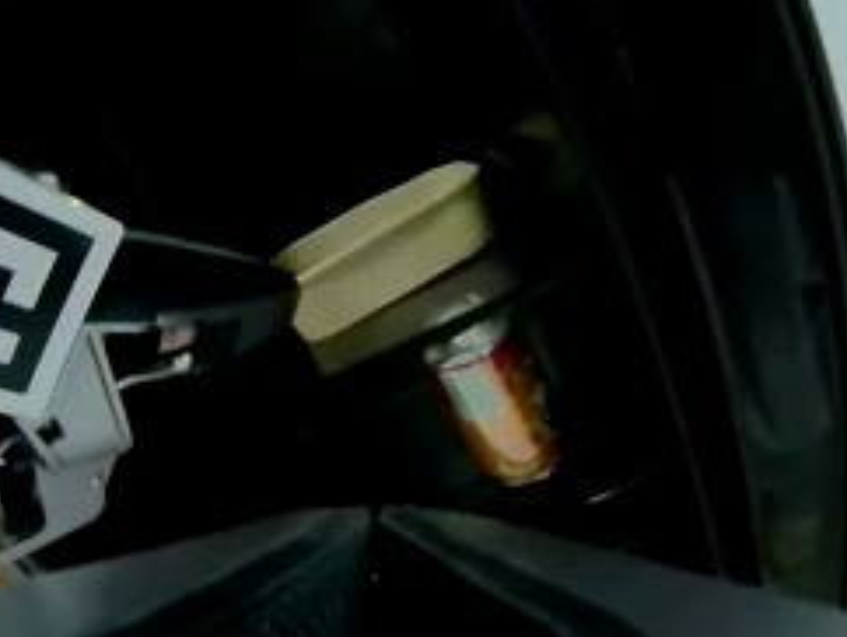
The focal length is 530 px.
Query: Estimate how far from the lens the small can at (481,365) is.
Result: About 11.5 inches
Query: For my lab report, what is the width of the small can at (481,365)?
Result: About 2.1 inches
